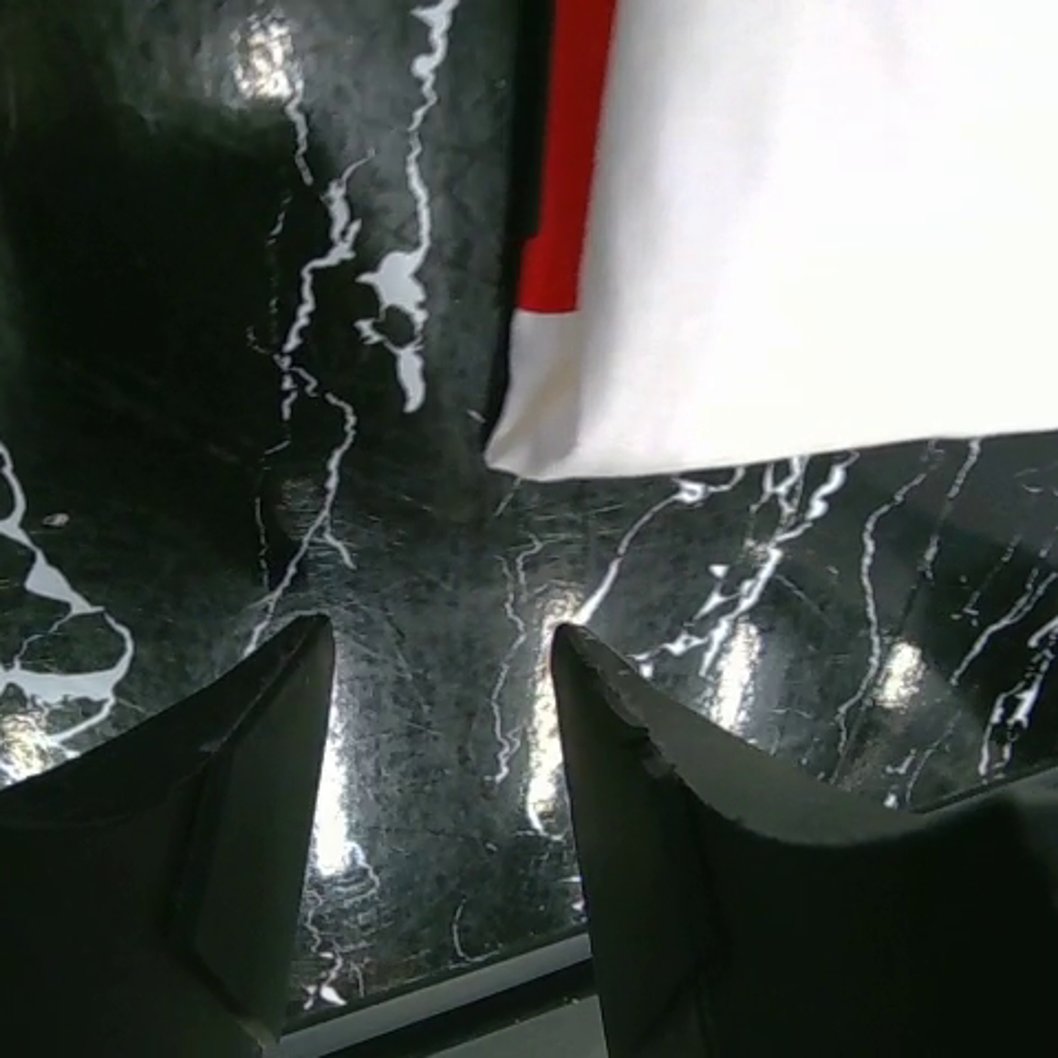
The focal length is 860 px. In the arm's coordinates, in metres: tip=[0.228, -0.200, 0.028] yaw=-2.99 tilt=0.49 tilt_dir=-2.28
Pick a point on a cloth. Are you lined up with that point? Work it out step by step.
Cloth: pixel (858, 221)
Going straight down, the gripper lands at: (405, 589)
Offset right in the picture ≈ 0.058 m
Offset up in the picture ≈ 0.070 m
Picture right, in the arm's axes = (cos(yaw), sin(yaw)) = (cos(-2.99), sin(-2.99)) = (-0.989, -0.151)
Picture up, in the arm's axes = (-sin(yaw), cos(yaw)) = (0.151, -0.989)
Move = offset right × picture right + offset up × picture up = 0.058 × (-0.989, -0.151) + 0.070 × (0.151, -0.989) = (-0.047, -0.078) m
Target = tip + move = (0.228, -0.200) + (-0.047, -0.078) = (0.181, -0.278) m
Length of the move = √((-0.047)² + (-0.078)²) = 0.091 m
Lined up (within 0.02 m)? 0.091 ≥ 0.02, so no
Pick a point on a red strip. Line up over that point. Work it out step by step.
Red strip: pixel (549, 281)
Going straight down, the gripper lands at: (405, 589)
Offset right in the picture ≈ 0.019 m
Offset up in the picture ≈ 0.060 m
Picture right, in the arm's axes = (cos(yaw), sin(yaw)) = (cos(-2.99), sin(-2.99)) = (-0.989, -0.151)
Picture up, in the arm's axes = (-sin(yaw), cos(yaw)) = (0.151, -0.989)
Move = offset right × picture right + offset up × picture up = 0.019 × (-0.989, -0.151) + 0.060 × (0.151, -0.989) = (-0.010, -0.062) m
Target = tip + move = (0.228, -0.200) + (-0.010, -0.062) = (0.218, -0.262) m
Length of the move = √((-0.010)² + (-0.062)²) = 0.063 m
Lined up before moving (within 0.02 m)? 0.063 ≥ 0.02, so no
